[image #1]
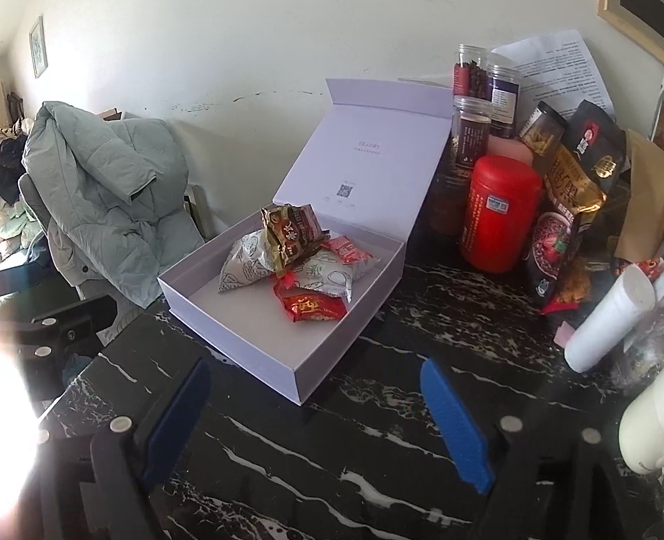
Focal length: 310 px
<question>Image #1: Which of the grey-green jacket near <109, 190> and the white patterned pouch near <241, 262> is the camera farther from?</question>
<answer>It would be the grey-green jacket.</answer>
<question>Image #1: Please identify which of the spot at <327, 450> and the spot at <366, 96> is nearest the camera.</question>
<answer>The spot at <327, 450> is closer to the camera.</answer>
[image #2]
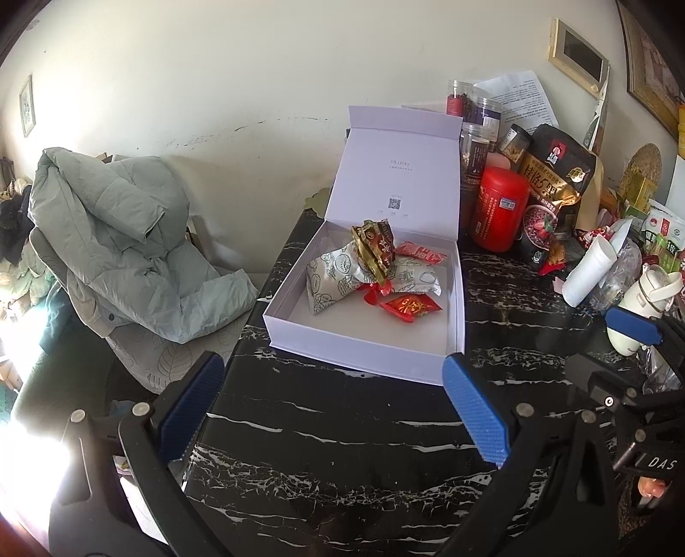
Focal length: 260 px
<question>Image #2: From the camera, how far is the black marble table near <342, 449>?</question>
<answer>Roughly 223 millimetres.</answer>
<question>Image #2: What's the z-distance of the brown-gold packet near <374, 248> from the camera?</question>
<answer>Its depth is about 335 millimetres.</answer>
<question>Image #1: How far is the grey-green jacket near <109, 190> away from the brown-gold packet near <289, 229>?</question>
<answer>~658 millimetres</answer>
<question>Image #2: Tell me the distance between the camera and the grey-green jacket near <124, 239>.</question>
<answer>It's about 537 millimetres away.</answer>
